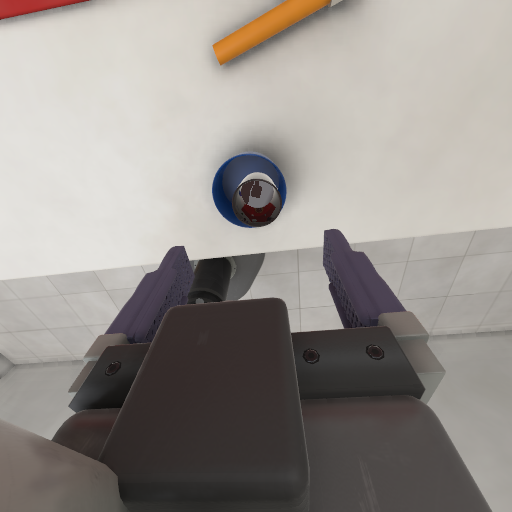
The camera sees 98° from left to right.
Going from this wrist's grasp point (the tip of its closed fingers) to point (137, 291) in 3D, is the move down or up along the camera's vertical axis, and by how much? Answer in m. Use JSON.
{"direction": "down", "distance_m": 0.020}

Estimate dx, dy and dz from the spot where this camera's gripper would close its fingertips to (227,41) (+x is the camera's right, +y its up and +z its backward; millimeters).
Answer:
(-31, 237, -89)

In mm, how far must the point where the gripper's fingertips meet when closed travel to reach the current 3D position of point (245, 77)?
254

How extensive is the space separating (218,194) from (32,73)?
270mm

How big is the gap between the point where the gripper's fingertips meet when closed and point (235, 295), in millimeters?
1015

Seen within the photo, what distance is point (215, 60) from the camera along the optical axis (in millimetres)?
271

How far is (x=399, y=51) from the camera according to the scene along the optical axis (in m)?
0.264

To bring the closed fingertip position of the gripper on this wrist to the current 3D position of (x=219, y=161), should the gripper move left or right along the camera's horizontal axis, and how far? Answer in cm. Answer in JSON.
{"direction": "left", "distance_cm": 5.4}

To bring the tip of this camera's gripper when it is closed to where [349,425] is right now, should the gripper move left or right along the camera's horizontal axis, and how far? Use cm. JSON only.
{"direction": "right", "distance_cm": 2.1}

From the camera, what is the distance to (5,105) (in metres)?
0.299

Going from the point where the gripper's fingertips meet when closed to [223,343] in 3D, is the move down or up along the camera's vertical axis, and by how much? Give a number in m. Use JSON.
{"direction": "down", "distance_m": 0.019}

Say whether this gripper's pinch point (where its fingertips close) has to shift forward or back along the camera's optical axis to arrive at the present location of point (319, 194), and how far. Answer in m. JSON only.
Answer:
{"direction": "forward", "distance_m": 0.199}

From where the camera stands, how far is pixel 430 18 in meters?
0.249

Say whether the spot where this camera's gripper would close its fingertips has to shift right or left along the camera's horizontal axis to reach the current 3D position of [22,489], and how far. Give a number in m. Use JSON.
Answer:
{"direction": "left", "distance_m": 0.021}

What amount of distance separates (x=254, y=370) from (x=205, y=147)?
0.341 metres

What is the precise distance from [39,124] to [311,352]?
1.487ft

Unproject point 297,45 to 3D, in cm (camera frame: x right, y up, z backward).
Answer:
(4.9, 24.8, -26.3)

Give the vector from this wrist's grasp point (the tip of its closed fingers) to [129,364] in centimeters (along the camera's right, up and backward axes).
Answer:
(-3.9, -3.5, 8.8)

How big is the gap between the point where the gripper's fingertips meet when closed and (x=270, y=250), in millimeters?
258

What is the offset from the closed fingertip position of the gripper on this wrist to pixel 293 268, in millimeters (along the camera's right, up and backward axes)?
(231, -78, -1210)
